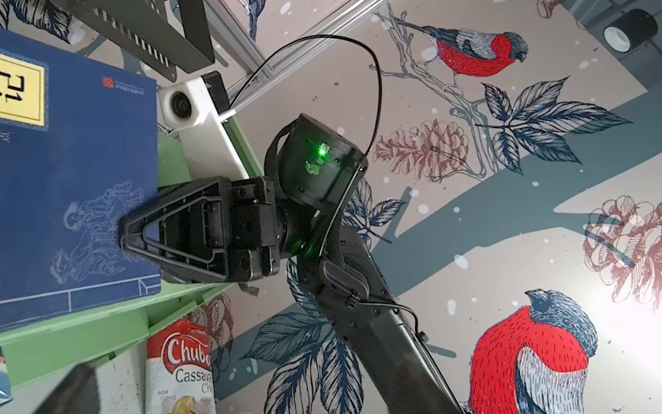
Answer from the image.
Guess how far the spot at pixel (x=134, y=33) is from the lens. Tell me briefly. About 37cm from the camera.
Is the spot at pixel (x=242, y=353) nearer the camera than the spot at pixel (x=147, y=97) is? No
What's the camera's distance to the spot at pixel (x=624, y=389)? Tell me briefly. Estimated at 81cm.
